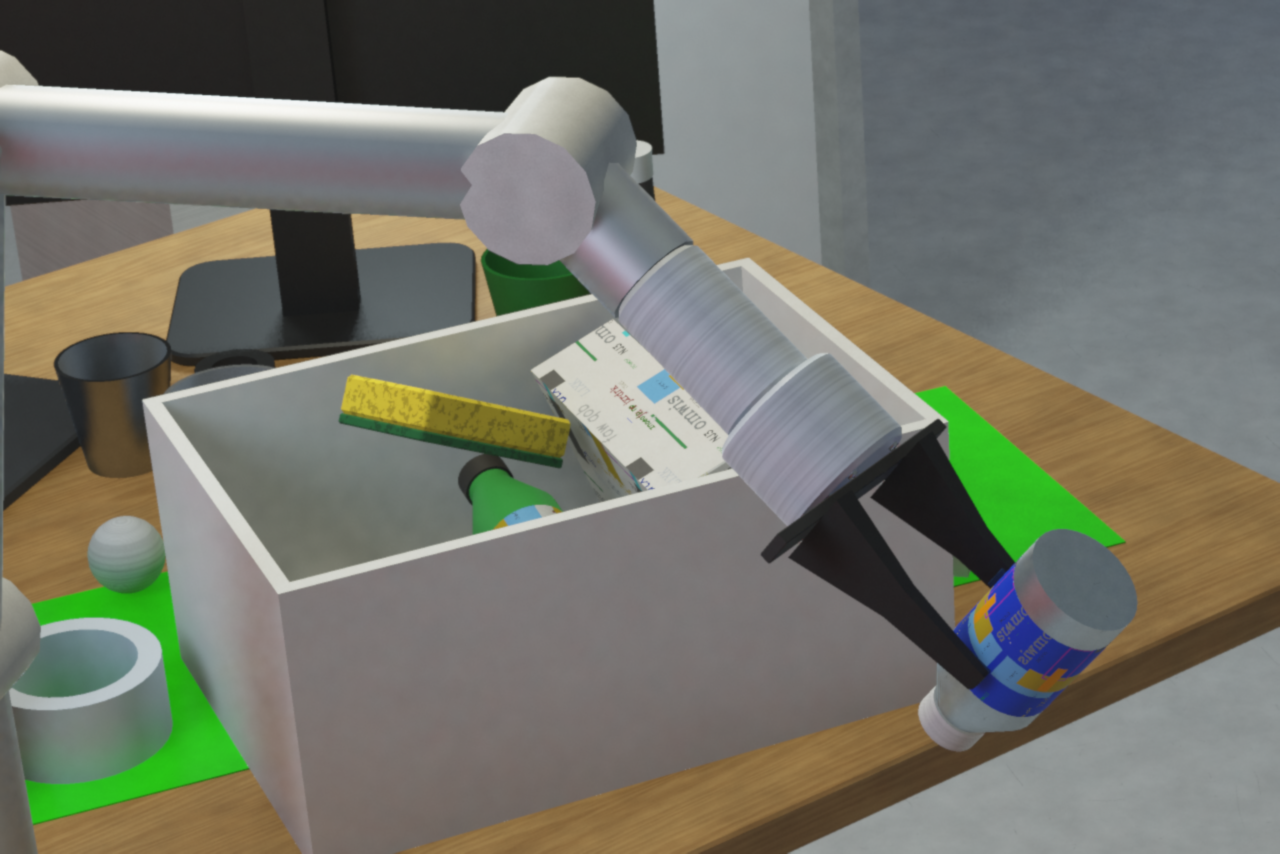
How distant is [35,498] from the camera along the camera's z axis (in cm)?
218.6

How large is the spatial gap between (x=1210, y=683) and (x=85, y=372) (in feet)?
5.720

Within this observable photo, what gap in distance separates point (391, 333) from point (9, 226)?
281.2 cm

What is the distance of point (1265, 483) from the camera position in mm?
2087

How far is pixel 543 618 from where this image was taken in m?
1.758

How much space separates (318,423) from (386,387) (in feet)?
0.355

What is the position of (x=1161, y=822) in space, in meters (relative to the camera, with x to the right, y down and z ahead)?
(0.528, 0.401, 3.392)

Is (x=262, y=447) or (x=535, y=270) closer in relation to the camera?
(x=262, y=447)

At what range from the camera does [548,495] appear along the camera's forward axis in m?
1.898

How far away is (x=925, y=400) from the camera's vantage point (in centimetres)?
222.2

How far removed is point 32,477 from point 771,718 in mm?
603

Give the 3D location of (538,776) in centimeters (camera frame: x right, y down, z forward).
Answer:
(-5.4, 18.7, 179.6)

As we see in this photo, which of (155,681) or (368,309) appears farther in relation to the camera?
(368,309)

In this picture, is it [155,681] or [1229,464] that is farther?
[1229,464]

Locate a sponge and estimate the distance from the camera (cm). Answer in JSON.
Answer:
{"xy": [454, 421], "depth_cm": 184.2}

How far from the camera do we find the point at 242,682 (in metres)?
1.827

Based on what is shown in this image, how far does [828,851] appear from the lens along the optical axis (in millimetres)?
3387

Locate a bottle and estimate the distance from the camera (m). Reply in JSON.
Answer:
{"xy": [1032, 637], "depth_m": 1.414}

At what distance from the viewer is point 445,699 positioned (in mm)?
1753
